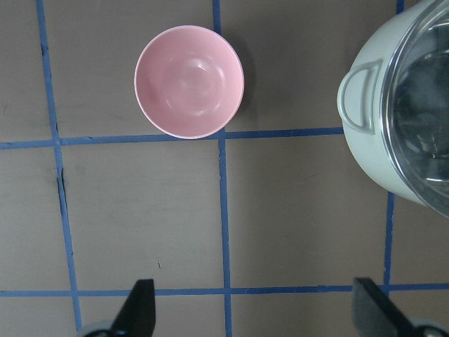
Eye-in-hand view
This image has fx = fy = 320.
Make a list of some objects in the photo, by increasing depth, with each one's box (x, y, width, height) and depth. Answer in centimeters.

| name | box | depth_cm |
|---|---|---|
| white pot | [337, 0, 112, 216] | 33.4 |
| pink bowl | [134, 26, 110, 113] | 44.0 |

